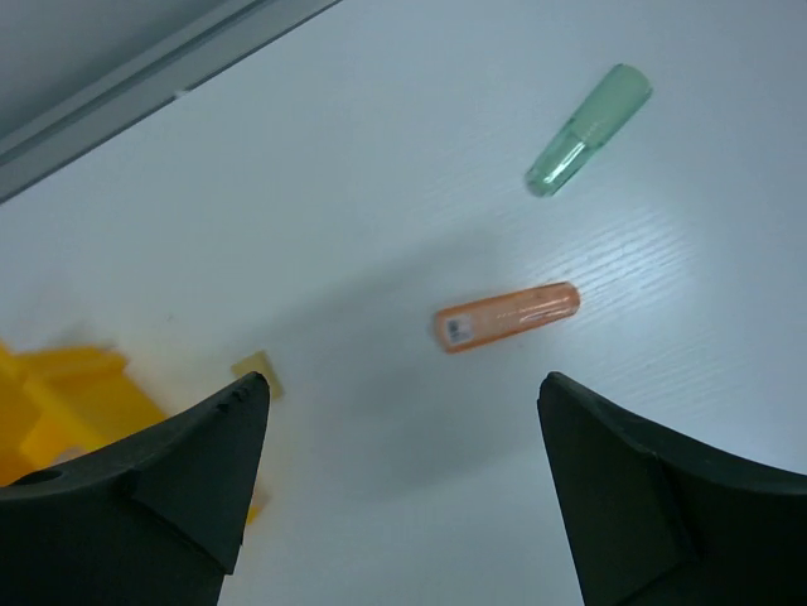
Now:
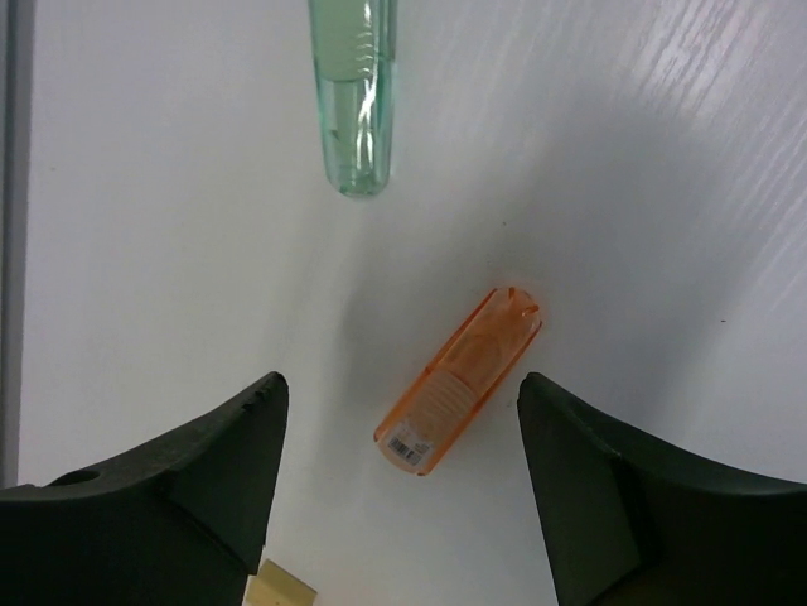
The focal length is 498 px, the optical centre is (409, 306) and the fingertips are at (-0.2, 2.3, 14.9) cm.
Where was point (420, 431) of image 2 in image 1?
[473, 325]
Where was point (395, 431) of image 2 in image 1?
[457, 316]
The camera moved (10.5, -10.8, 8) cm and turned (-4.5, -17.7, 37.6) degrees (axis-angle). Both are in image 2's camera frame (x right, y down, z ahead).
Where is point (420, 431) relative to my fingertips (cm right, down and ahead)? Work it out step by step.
Match in image 1: (473, 325)
Lens distortion: small
Without the rotation = (473, 325) rotated by (4.5, 17.7, -37.6) degrees = (615, 189)
Parallax in y = 189 − 431 = -242 px
Pixels from centre = 189 − 306 = -117 px
Depth = (focal length × move down − pixels from centre × move ahead) / parallax = (498 × (-10.8) − (-117) × 8) / (-242) = (-5378.4 − (-936)) / (-242) = -4442.4 / (-242) = 18.4 cm
Right of the camera = (x − centre x) × depth / focal length = (420 − 409) × 18.4 / 498 = 0.4 cm
Down from the camera = (y − centre y) × depth / focal length = (431 − 306) × 18.4 / 498 = 4.6 cm
Offset = (right, down, depth) − fingertips = (0.4, 4.6, 18.4) − (-0.2, 2.3, 14.9) = (0.6, 2.3, 3.5) cm
Between the fingers? no
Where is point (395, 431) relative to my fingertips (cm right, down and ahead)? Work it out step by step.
Match in image 1: (457, 316)
Lens distortion: small
Without the rotation = (457, 316) rotated by (4.5, 17.7, -37.6) degrees = (594, 193)
Parallax in y = 193 − 431 = -238 px
Pixels from centre = 193 − 306 = -113 px
Depth = (focal length × move down − pixels from centre × move ahead) / parallax = (498 × (-10.8) − (-113) × 8) / (-238) = (-5378.4 − (-904)) / (-238) = -4474.4 / (-238) = 18.8 cm
Right of the camera = (x − centre x) × depth / focal length = (395 − 409) × 18.8 / 498 = -0.5 cm
Down from the camera = (y − centre y) × depth / focal length = (431 − 306) × 18.8 / 498 = 4.7 cm
Offset = (right, down, depth) − fingertips = (-0.5, 4.7, 18.8) − (-0.2, 2.3, 14.9) = (-0.3, 2.4, 3.9) cm
Between the fingers? no
